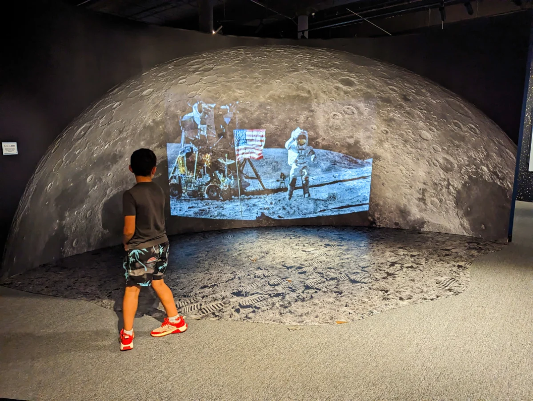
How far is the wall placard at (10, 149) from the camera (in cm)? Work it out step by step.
Endpoints: (2, 148), (17, 148)
True span ≈ 17.5 cm
Apparent span = 17 − 2 = 15 px
Focal length ≈ 350 px
Distance = focal length × true span ÷ apparent span = 350 × 17.5 ÷ 15 = 408.3 cm
